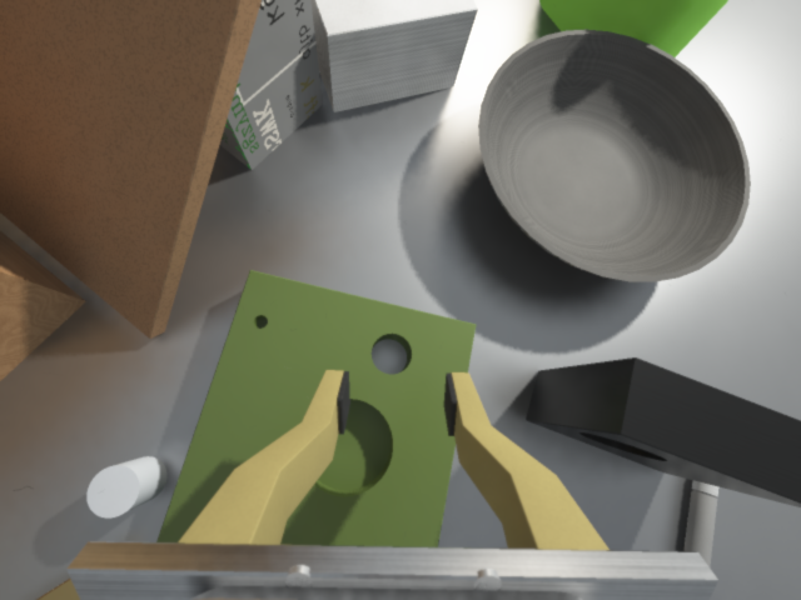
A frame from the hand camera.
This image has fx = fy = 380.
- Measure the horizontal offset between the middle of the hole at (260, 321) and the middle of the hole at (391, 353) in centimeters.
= 6.1
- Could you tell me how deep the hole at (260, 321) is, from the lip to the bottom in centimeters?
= 0.5
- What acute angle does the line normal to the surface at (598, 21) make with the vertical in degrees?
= 90
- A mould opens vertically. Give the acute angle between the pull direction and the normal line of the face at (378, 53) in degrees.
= 90
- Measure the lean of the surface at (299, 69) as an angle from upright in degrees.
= 0
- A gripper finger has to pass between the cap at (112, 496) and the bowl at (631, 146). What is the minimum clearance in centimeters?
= 19.4
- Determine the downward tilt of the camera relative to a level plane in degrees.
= 75
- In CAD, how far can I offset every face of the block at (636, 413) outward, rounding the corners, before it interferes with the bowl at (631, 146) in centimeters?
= 4.5
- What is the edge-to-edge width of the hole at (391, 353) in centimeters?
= 1.9
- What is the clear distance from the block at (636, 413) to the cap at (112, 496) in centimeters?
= 17.1
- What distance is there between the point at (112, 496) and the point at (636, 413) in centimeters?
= 19.5
